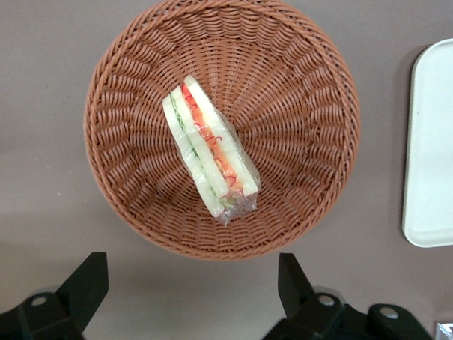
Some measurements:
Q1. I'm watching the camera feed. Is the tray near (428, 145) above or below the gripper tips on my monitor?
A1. The tray near (428, 145) appears above the gripper tips in the photo.

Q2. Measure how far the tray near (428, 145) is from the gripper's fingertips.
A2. It measures 35.1 cm.

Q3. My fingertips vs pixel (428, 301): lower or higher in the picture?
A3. In the picture, the fingertips appear higher than pixel (428, 301).

